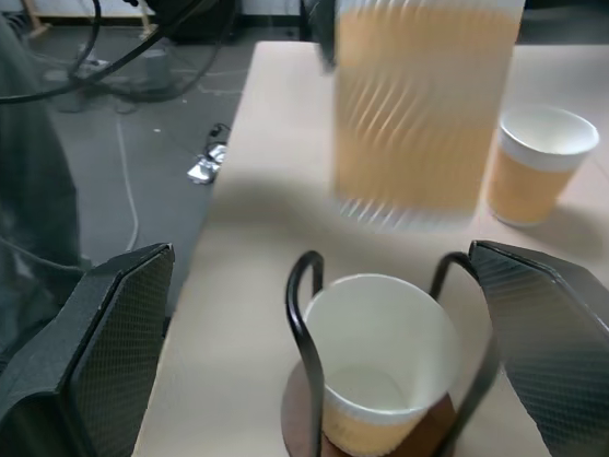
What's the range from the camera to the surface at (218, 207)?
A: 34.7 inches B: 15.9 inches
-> B
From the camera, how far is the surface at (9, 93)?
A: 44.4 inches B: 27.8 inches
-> B
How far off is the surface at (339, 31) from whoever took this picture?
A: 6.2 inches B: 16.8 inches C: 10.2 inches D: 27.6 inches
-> A
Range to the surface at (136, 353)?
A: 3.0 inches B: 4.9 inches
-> A
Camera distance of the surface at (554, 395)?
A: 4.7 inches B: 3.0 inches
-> B
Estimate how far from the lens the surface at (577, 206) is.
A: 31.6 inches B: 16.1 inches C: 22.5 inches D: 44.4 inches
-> B
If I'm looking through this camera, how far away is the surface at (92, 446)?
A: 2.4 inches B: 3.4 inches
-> A
